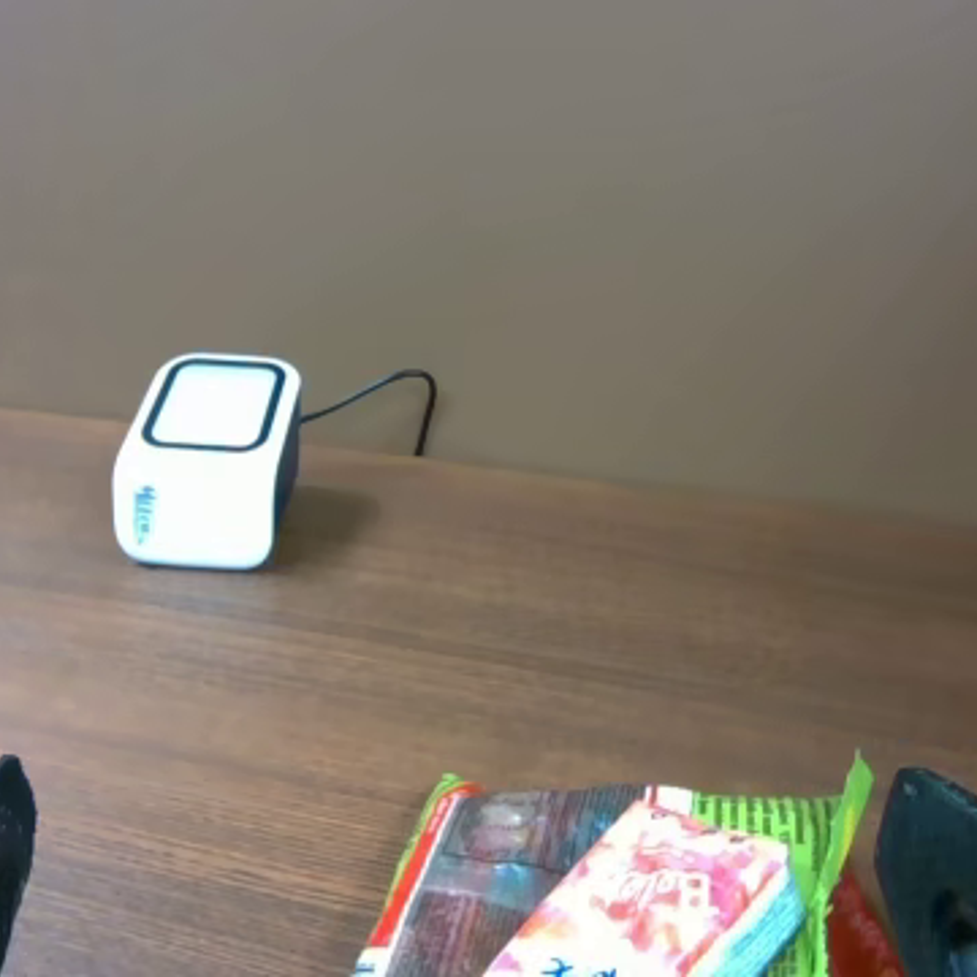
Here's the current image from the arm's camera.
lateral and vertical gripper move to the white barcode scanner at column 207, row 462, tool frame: left: 13.7 centimetres and down: 11.6 centimetres
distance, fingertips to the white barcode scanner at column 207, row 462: 40.9 centimetres
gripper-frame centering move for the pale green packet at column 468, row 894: right: 0.3 centimetres and down: 15.4 centimetres
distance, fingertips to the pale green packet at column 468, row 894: 19.6 centimetres
